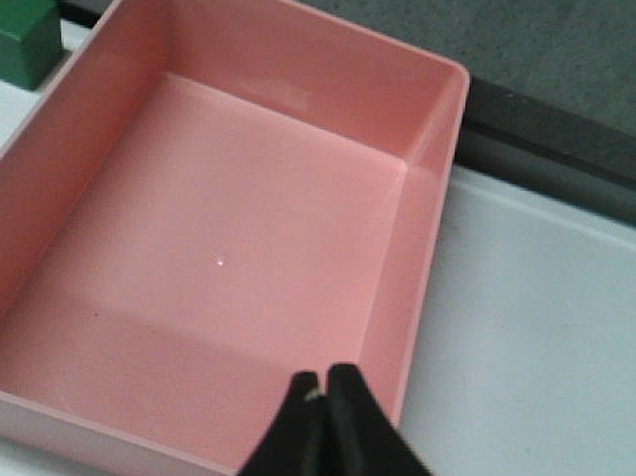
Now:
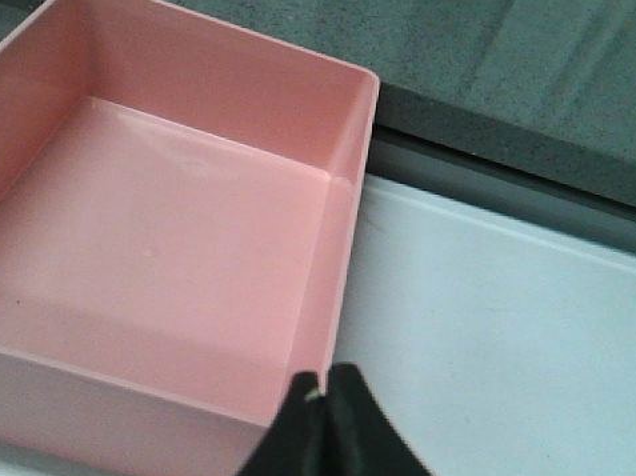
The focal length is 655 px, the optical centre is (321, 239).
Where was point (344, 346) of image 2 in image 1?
[411, 364]
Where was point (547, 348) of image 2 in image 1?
[620, 371]
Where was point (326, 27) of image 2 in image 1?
[416, 3]
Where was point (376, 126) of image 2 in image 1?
[466, 120]
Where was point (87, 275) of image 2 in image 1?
[162, 282]
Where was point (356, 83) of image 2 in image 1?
[444, 76]
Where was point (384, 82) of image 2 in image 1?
[475, 76]
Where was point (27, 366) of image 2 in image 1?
[108, 435]
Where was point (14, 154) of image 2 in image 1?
[91, 150]
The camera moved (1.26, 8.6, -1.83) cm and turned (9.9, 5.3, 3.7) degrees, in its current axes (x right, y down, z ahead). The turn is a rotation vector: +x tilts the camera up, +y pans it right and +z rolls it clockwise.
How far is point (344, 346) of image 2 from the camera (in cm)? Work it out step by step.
Same point in image 1: (411, 364)
Lens distortion: small
Corrected for the turn = (411, 364) rotated by (-9.9, -5.3, -3.7) degrees = (365, 480)
Shift in y = 480 - 346 = 134 px
Pixels from centre = 480 - 239 = 241 px
Depth = (focal length * move down - pixels from centre * move ahead) / shift = (655 * 8.6 - 241 * (-1.83)) / 134 = (5633 - (-441.03)) / 134 = 6074.03 / 134 = 45.3 cm
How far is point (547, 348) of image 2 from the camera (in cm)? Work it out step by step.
Same point in image 1: (620, 371)
Lens distortion: small
Corrected for the turn = (620, 371) rotated by (-9.9, -5.3, -3.7) degrees = (573, 468)
Shift in y = 468 - 348 = 120 px
Pixels from centre = 468 - 239 = 229 px
Depth = (focal length * move down - pixels from centre * move ahead) / shift = (655 * 8.6 - 229 * (-1.83)) / 120 = (5633 - (-419.07)) / 120 = 6052.07 / 120 = 50.4 cm
